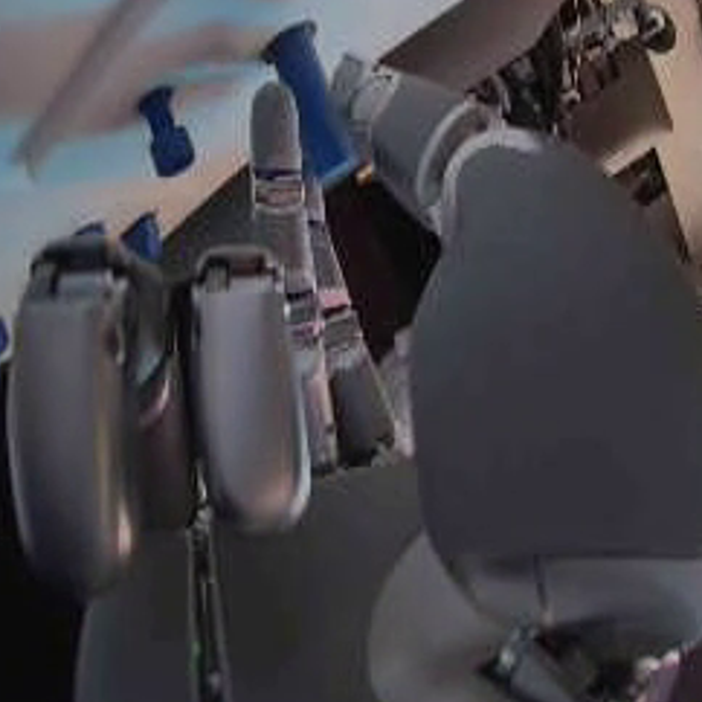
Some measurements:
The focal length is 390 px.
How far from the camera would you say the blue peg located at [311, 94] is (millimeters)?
115
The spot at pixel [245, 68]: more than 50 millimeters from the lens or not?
Yes
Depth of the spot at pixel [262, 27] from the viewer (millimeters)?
108
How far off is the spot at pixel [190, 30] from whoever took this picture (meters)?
0.088
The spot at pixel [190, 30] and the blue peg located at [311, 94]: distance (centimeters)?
4.3
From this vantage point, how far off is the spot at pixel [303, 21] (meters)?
0.119
